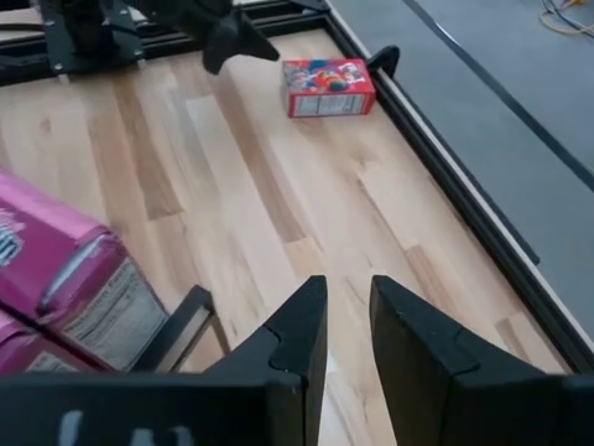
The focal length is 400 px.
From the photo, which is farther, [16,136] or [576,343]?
[16,136]

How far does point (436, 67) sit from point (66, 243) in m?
2.297

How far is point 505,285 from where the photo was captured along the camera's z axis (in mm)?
453

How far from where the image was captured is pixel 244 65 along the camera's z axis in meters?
0.642

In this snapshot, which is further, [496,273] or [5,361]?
[496,273]

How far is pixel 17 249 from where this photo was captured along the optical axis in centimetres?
14.4

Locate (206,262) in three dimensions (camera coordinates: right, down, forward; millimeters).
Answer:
(-101, 44, 453)

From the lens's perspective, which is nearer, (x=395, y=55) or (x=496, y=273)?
(x=496, y=273)

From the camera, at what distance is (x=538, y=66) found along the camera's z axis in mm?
2196

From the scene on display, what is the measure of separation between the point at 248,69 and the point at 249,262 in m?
0.338

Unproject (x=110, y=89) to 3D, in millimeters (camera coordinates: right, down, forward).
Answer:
(-269, -192, 589)

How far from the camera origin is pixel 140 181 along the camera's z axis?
1.658ft

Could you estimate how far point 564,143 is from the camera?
1870 millimetres

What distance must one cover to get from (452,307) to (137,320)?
35.1 cm

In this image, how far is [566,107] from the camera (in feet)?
6.613

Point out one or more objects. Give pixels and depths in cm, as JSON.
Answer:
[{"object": "black frame rail", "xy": [454, 186], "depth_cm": 51.3}]

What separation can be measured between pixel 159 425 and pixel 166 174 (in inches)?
20.09

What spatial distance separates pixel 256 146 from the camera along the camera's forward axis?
1.802 ft
